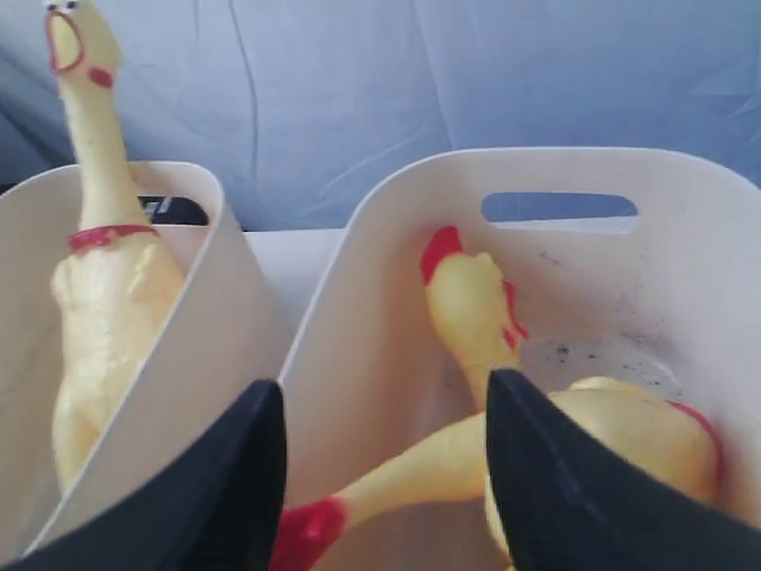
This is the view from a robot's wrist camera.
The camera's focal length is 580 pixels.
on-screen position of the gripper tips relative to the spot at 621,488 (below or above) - above
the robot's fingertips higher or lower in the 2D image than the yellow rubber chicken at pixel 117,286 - lower
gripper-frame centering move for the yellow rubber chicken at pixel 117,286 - 14.5 cm left, then 5.4 cm down
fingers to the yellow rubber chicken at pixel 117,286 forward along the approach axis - 20.4 cm
